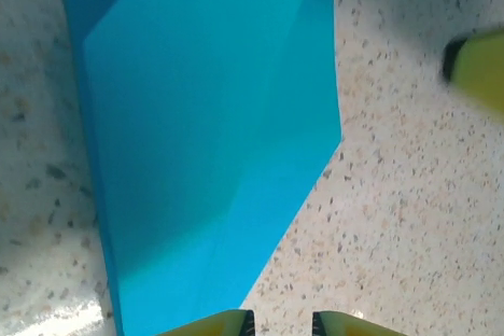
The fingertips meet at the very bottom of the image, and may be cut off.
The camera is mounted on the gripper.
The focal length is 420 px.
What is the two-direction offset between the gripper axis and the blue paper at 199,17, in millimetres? To center the blue paper at 199,17 on the tool axis, the gripper moves 26 millimetres left and 58 millimetres up.
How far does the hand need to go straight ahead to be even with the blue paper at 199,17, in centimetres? Around 6.5 centimetres forward.
